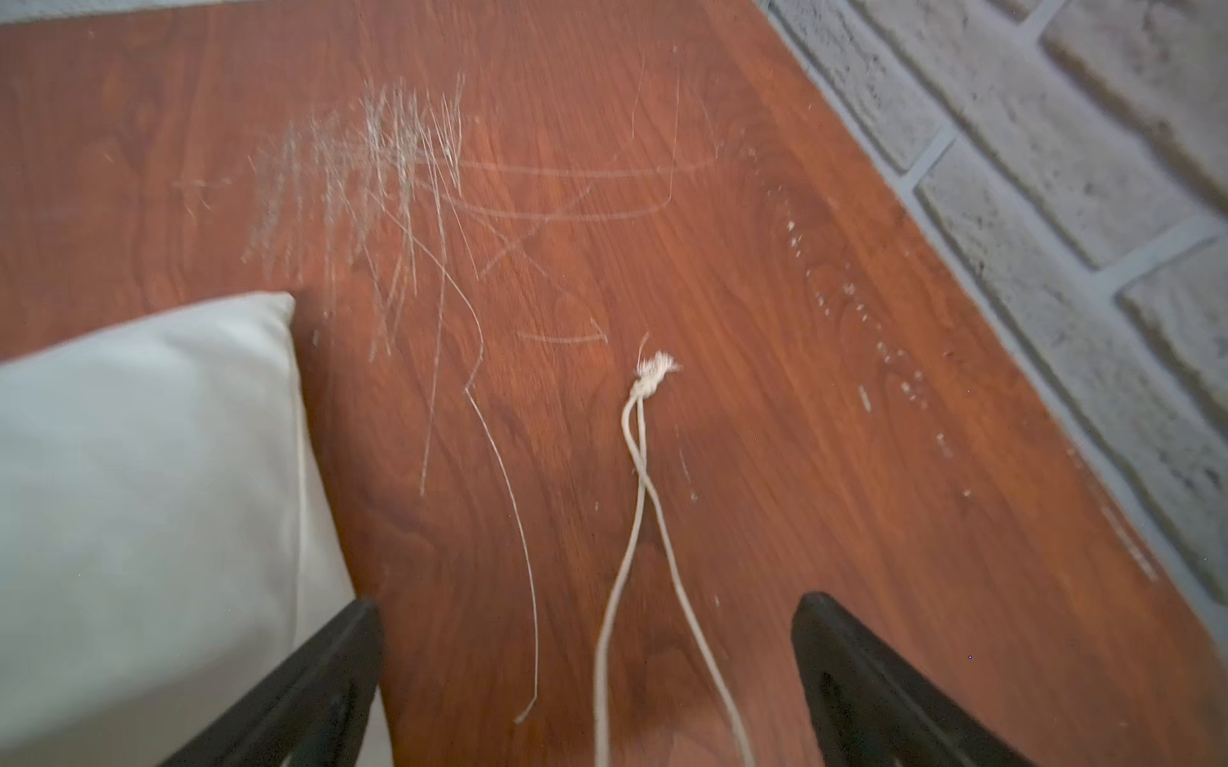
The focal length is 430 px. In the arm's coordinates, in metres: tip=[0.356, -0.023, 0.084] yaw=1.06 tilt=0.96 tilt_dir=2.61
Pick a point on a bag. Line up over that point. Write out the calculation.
Bag: pixel (153, 479)
Spot straight below the gripper: (590, 625)
Error right in the picture ≈ -0.118 m
Error up in the picture ≈ 0.031 m
Picture right, in the arm's axes = (cos(yaw), sin(yaw)) = (cos(1.06), sin(1.06)) = (0.489, 0.872)
Picture up, in the arm's axes = (-sin(yaw), cos(yaw)) = (-0.872, 0.489)
Move = error right · picture right + error up · picture up = -0.118 · (0.489, 0.872) + 0.031 · (-0.872, 0.489) = (-0.085, -0.088) m
Goal = tip + move = (0.356, -0.023) + (-0.085, -0.088) = (0.271, -0.111) m
Distance to move = √((-0.085)² + (-0.088)²) = 0.122 m
Lined up before the move (within 0.02 m)? 0.122 ≥ 0.02, so no
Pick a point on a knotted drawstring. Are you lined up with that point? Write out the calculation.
Knotted drawstring: pixel (637, 465)
Spot straight below the gripper: (590, 625)
Error right in the picture ≈ 0.019 m
Error up in the picture ≈ 0.053 m
Picture right, in the arm's axes = (cos(yaw), sin(yaw)) = (cos(1.06), sin(1.06)) = (0.489, 0.872)
Picture up, in the arm's axes = (-sin(yaw), cos(yaw)) = (-0.872, 0.489)
Move = error right · picture right + error up · picture up = 0.019 · (0.489, 0.872) + 0.053 · (-0.872, 0.489) = (-0.037, 0.042) m
Goal = tip + move = (0.356, -0.023) + (-0.037, 0.042) = (0.319, 0.019) m
Distance to move = √((-0.037)² + 0.042²) = 0.056 m
Lined up (within 0.02 m)? 0.056 ≥ 0.02, so no
